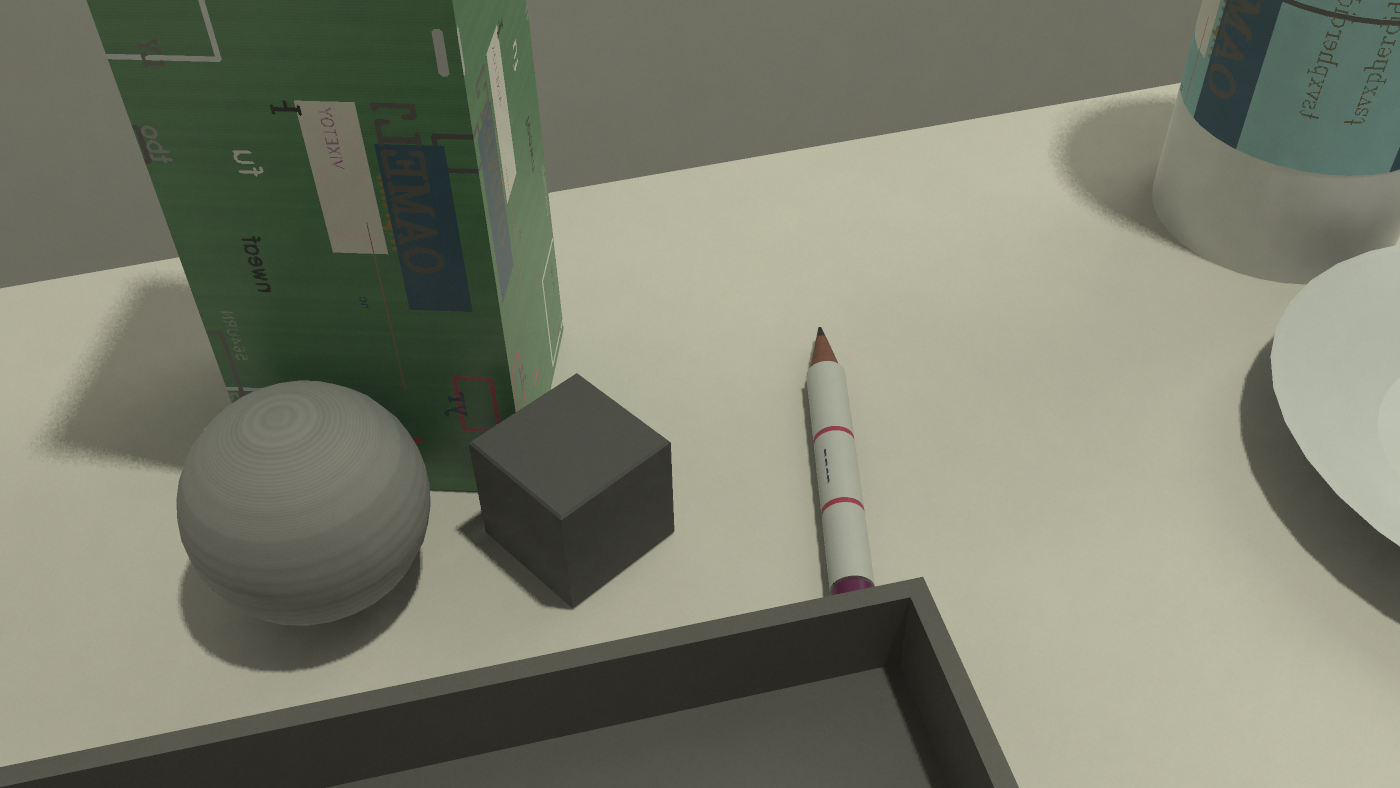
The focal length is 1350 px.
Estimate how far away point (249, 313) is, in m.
0.315
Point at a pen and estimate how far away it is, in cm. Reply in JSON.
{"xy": [838, 473], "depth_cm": 34.3}
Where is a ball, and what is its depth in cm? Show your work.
Pixel: (303, 503)
Endpoints: (182, 472), (425, 533)
Size in pixels = sqrt((425 - 182)^2 + (533 - 472)^2) = 251 px
Physical size: about 5.5 cm
Depth = focal length * physical size / size in pixels = 1350 * 5.5 / 251 = 29.6 cm
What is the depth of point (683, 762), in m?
0.293
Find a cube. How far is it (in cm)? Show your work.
Pixel: (574, 487)
Endpoints: (519, 410), (634, 561)
Size in pixels = sqrt((634 - 519)^2 + (561 - 410)^2) = 190 px
Physical size: about 4.7 cm
Depth = focal length * physical size / size in pixels = 1350 * 4.7 / 190 = 33.4 cm
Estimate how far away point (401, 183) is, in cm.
28.5
